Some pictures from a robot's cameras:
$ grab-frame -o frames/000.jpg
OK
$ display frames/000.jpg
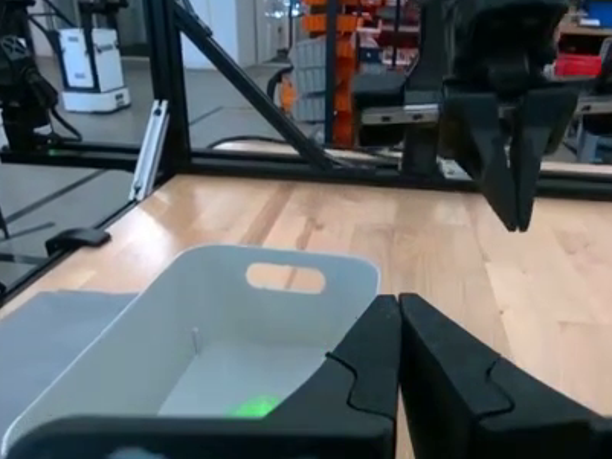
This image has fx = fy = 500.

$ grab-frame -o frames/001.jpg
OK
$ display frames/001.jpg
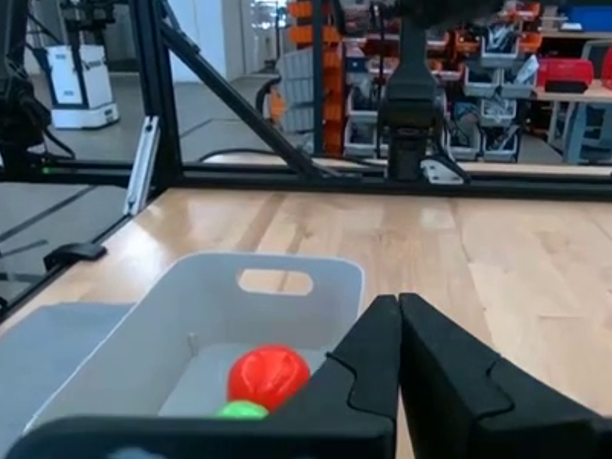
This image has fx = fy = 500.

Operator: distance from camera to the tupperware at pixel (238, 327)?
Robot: 401 mm
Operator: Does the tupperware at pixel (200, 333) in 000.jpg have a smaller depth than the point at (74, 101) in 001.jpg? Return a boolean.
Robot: true
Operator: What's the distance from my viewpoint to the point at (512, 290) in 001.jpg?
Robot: 473 mm
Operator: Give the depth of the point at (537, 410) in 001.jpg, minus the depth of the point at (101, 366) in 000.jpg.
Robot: -207 mm
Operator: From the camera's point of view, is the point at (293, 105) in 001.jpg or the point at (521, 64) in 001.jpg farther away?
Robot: the point at (293, 105) in 001.jpg
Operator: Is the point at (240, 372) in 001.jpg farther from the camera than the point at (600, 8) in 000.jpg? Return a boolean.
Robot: false
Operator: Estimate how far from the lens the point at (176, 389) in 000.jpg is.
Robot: 340 mm
